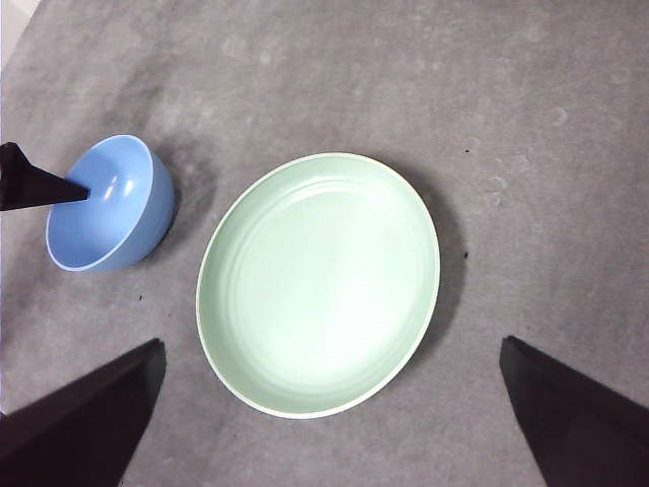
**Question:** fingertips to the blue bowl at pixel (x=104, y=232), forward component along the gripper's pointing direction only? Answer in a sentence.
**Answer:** The blue bowl at pixel (x=104, y=232) lies ahead of the gripper tips, along the gripper axis, by 33.0 centimeters.

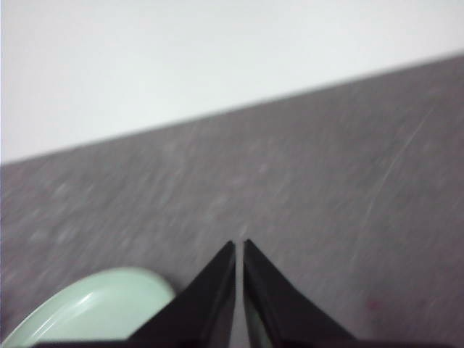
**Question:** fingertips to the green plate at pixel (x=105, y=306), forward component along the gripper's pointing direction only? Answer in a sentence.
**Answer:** The green plate at pixel (x=105, y=306) lies ahead of the gripper tips, along the gripper axis, by 18.4 centimeters.

